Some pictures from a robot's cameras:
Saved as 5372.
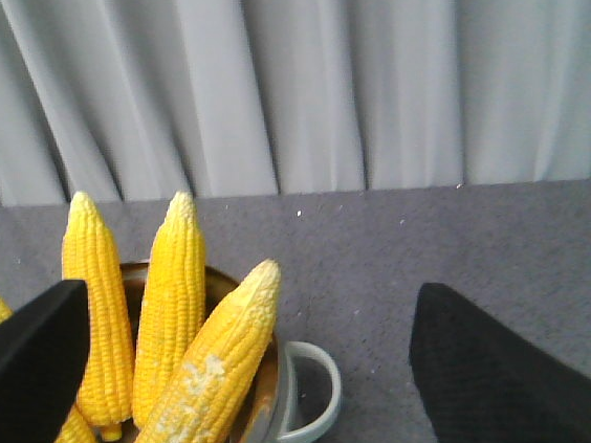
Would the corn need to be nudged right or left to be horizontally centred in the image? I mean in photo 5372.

Right.

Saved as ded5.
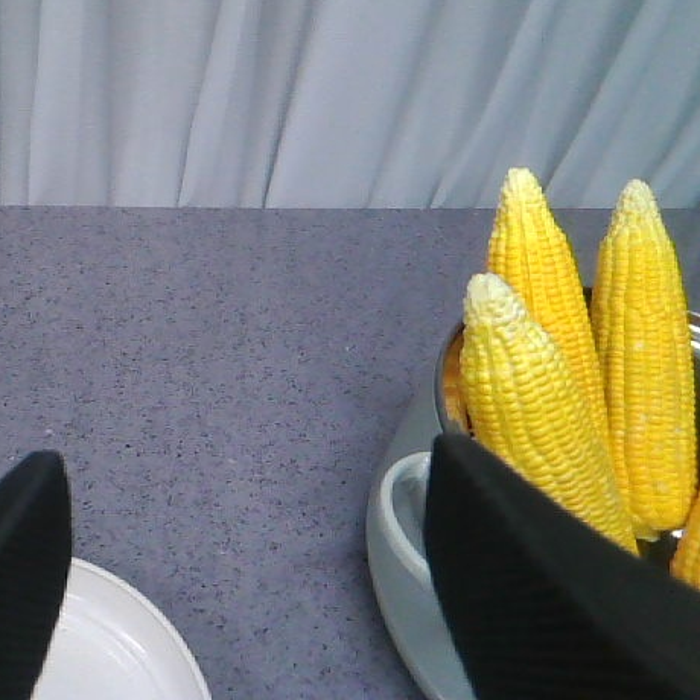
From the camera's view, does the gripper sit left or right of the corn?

Left.

